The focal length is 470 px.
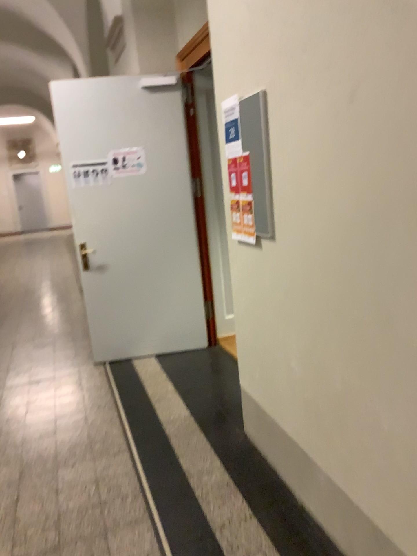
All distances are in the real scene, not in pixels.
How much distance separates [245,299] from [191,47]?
2.15 m

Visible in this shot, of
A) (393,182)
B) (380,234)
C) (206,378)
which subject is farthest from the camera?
(206,378)

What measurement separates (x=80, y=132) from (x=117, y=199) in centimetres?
60

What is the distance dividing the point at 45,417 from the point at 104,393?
1.48 feet

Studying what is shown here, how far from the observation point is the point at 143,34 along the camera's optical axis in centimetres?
404

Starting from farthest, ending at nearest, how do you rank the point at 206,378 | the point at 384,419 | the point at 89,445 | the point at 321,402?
the point at 206,378, the point at 89,445, the point at 321,402, the point at 384,419

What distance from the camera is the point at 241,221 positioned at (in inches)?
93.4

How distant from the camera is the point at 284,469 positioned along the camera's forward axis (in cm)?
230

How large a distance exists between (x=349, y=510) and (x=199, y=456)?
981 mm

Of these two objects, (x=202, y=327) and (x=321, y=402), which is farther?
(x=202, y=327)

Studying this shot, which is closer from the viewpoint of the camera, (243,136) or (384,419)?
(384,419)

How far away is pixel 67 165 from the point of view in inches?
148

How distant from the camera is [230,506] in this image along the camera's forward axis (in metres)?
2.13

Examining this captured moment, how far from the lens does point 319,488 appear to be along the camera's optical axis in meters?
1.97

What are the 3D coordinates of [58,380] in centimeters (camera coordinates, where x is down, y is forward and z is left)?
(86, 371, 119)

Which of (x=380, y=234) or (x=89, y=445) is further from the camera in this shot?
(x=89, y=445)

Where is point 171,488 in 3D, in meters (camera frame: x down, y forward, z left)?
(1.07, 2.29, 0.18)

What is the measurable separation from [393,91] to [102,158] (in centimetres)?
294

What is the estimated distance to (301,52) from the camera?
1598 mm

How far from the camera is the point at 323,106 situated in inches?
60.0

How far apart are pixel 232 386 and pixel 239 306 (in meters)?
0.91

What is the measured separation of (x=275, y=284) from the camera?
2109mm

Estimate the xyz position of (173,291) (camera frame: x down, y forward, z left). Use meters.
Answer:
(0.17, 4.09, 0.30)
